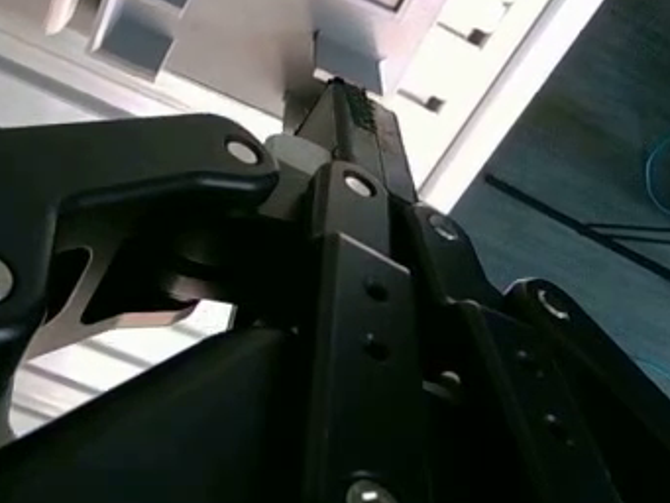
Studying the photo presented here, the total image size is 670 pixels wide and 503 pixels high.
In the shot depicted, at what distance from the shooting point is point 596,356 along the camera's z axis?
11.6 cm

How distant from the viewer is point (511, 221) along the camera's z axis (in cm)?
143.5

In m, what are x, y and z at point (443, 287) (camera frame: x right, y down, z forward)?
(0.015, 0.005, 0.113)

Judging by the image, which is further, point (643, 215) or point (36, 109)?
point (643, 215)

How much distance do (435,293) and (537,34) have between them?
0.288 meters

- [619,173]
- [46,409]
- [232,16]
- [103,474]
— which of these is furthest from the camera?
[619,173]

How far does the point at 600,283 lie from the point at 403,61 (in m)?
1.256

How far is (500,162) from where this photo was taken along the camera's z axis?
4.465 feet

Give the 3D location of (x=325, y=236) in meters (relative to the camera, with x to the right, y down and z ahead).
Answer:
(-0.001, -0.002, 0.105)

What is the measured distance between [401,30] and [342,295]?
0.286 metres

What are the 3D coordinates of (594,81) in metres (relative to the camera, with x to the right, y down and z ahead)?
(0.422, -0.278, 1.271)

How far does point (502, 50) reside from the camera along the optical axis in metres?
0.370

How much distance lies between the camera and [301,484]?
6.9 cm

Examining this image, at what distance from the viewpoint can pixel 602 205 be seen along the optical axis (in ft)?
4.667

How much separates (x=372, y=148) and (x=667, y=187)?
138.6cm

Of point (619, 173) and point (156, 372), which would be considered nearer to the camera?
point (156, 372)

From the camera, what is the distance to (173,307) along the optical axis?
0.375ft

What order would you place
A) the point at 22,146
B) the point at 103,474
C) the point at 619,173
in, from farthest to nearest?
1. the point at 619,173
2. the point at 22,146
3. the point at 103,474

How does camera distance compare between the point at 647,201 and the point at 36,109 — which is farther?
the point at 647,201

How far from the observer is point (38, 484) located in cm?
6.3

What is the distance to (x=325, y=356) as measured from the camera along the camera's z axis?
0.083 m

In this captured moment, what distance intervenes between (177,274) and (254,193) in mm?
16

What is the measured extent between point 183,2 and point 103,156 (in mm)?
236
